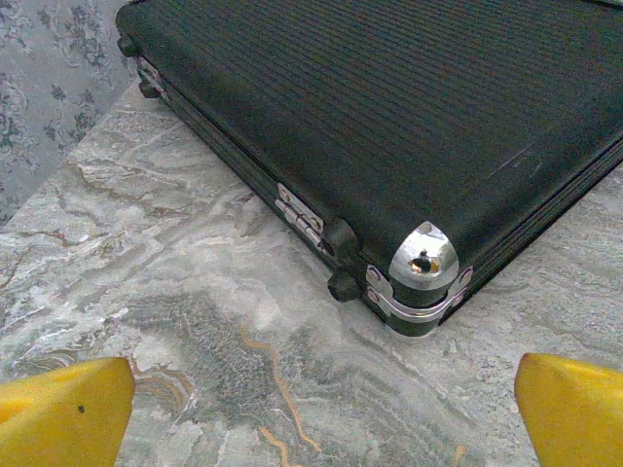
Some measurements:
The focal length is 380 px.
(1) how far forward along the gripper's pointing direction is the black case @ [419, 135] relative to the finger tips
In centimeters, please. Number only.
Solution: 8.1
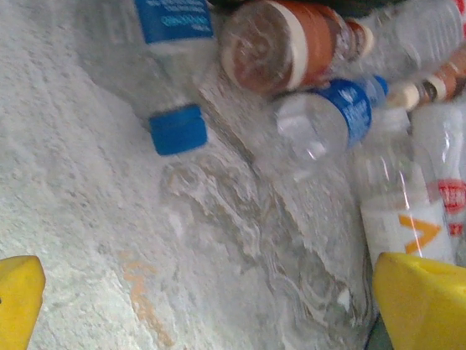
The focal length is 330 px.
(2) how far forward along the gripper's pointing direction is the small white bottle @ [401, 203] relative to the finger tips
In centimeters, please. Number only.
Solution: 16.5
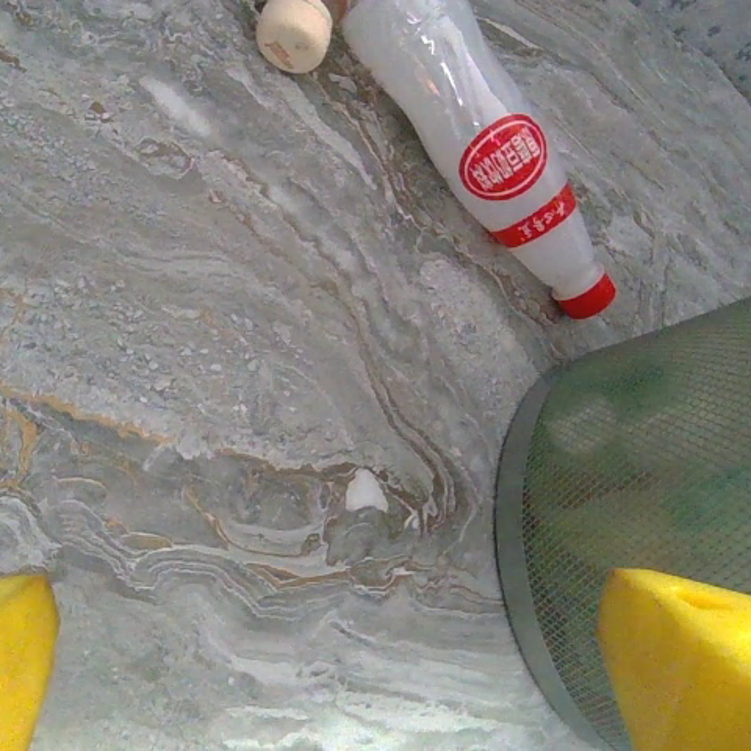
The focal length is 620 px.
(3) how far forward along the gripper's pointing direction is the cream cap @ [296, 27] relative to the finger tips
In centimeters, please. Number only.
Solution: 23.3
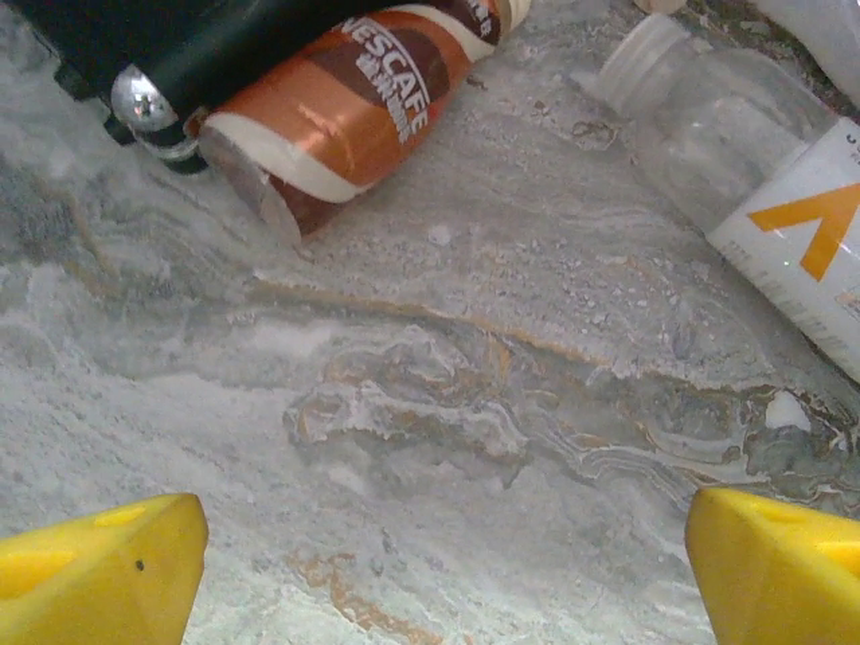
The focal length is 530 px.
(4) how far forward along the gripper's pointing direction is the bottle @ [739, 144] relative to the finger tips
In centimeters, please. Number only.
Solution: 15.0
